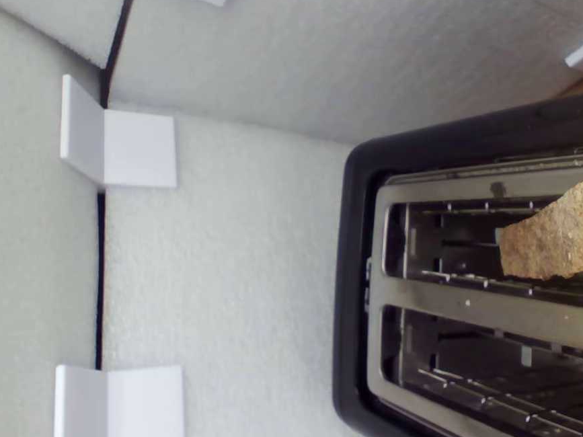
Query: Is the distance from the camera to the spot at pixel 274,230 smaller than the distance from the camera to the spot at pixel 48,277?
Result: no
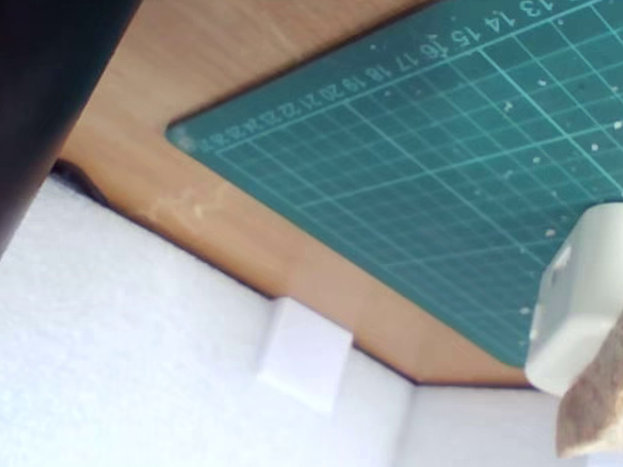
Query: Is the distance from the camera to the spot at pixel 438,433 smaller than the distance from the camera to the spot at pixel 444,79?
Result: no
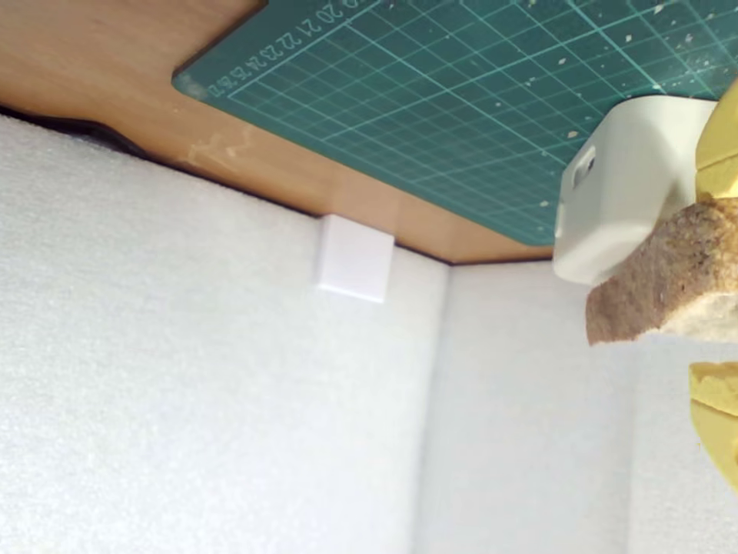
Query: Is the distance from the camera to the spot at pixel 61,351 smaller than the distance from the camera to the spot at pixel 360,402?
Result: yes
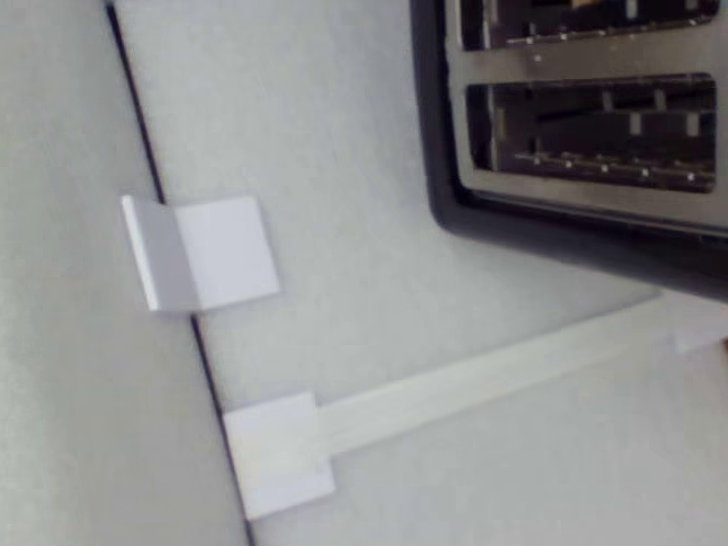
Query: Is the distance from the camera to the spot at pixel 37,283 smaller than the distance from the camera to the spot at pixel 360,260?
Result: yes
